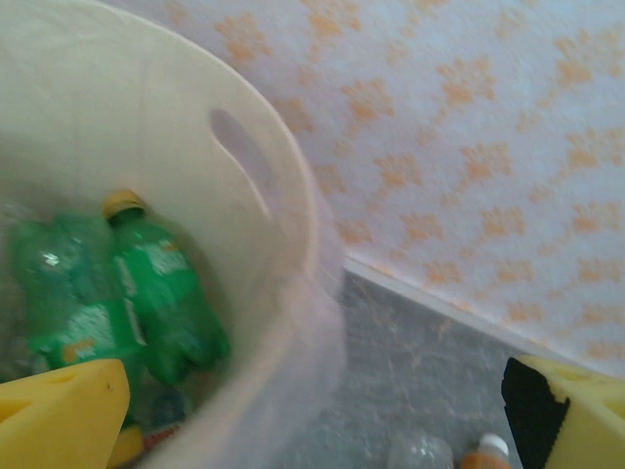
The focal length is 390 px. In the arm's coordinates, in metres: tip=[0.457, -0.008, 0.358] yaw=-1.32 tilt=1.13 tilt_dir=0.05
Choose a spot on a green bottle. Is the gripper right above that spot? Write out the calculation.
Green bottle: at (183, 331)
Where the gripper would land: (264, 414)
Offset right in the image ≈ -0.026 m
Offset up in the image ≈ 0.077 m
Image right, in the arm's axes = (cos(yaw), sin(yaw)) = (cos(-1.32), sin(-1.32)) = (0.248, -0.969)
Image up, in the arm's axes = (-sin(yaw), cos(yaw)) = (0.969, 0.248)
Move = offset right · image right + offset up · image up = -0.026 · (0.248, -0.969) + 0.077 · (0.969, 0.248) = (0.068, 0.044) m
Goal = tip + move = (0.457, -0.008) + (0.068, 0.044) = (0.525, 0.036) m
Distance to move = √(0.068² + 0.044²) = 0.081 m
Lined up (within 0.02 m)? 0.081 ≥ 0.02, so no
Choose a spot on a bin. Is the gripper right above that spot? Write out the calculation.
Bin: at (113, 105)
Where the gripper would land: (264, 414)
Offset right in the image ≈ -0.106 m
Offset up in the image ≈ 0.205 m
Image right, in the arm's axes = (cos(yaw), sin(yaw)) = (cos(-1.32), sin(-1.32)) = (0.248, -0.969)
Image up, in the arm's axes = (-sin(yaw), cos(yaw)) = (0.969, 0.248)
Move = offset right · image right + offset up · image up = -0.106 · (0.248, -0.969) + 0.205 · (0.969, 0.248) = (0.172, 0.154) m
Goal = tip + move = (0.457, -0.008) + (0.172, 0.154) = (0.629, 0.146) m
Distance to move = √(0.172² + 0.154²) = 0.231 m
Lined up (within 0.02 m)? 0.231 ≥ 0.02, so no
